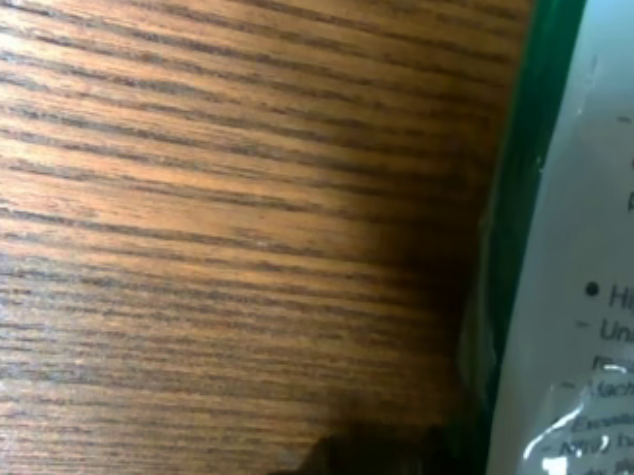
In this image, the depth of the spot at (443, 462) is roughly 0.084 m.
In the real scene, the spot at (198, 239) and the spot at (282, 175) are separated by 0.014 m, point to point.
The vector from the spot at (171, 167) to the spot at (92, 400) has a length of 0.035 m.
